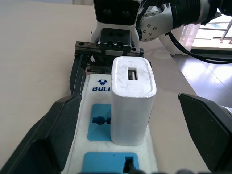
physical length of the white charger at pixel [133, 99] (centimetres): 6.7
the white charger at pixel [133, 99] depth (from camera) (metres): 0.083
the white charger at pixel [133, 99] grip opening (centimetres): 2.5
